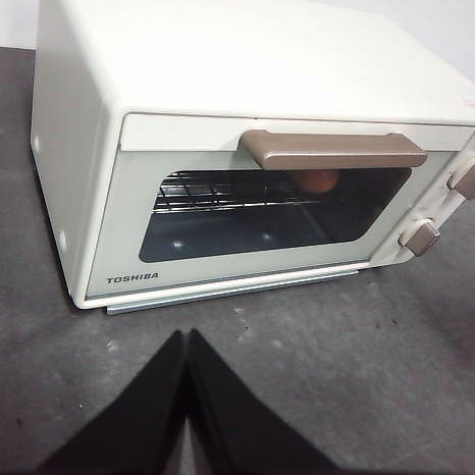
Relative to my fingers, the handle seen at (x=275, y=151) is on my right.
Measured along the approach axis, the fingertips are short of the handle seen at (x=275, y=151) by 0.155 m.
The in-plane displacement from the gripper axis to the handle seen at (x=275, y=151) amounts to 0.049 m to the right and 0.022 m up.
